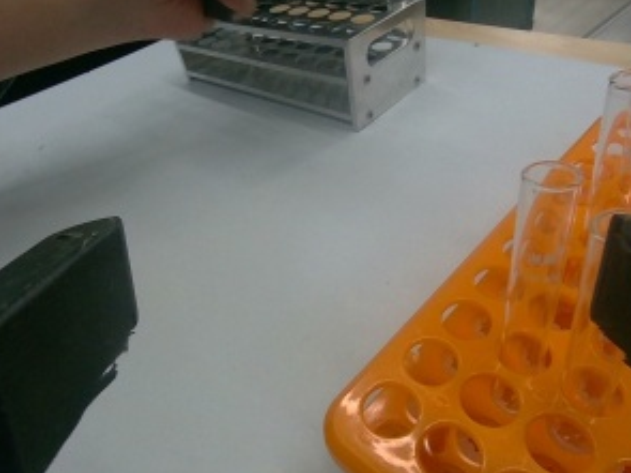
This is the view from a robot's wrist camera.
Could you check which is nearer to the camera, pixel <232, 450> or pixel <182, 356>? pixel <232, 450>
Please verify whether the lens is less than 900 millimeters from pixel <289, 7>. yep
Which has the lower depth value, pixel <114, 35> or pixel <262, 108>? pixel <114, 35>
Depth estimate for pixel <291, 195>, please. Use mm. 326
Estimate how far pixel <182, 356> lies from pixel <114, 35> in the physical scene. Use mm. 223
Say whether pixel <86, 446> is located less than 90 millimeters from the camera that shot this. nope
